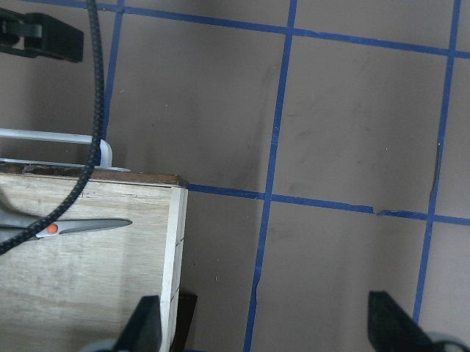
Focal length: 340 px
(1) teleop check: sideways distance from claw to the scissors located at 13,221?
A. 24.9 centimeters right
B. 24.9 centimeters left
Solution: B.
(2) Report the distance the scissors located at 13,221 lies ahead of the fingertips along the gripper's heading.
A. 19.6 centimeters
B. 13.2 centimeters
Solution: A.
